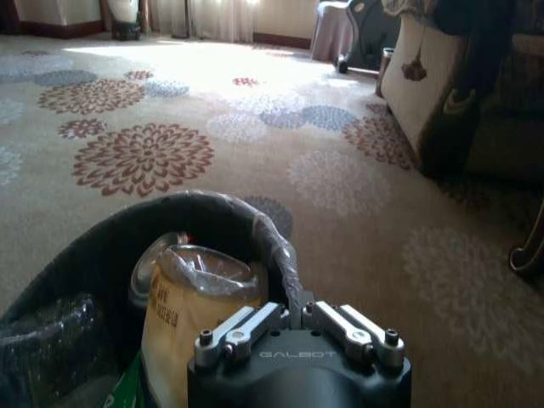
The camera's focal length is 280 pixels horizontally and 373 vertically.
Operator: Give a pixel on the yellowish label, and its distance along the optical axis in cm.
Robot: <200, 293>, 16 cm
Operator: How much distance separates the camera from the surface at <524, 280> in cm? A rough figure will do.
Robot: about 85 cm
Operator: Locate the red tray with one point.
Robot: red tray not visible
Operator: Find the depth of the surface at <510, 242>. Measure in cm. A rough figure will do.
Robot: about 99 cm
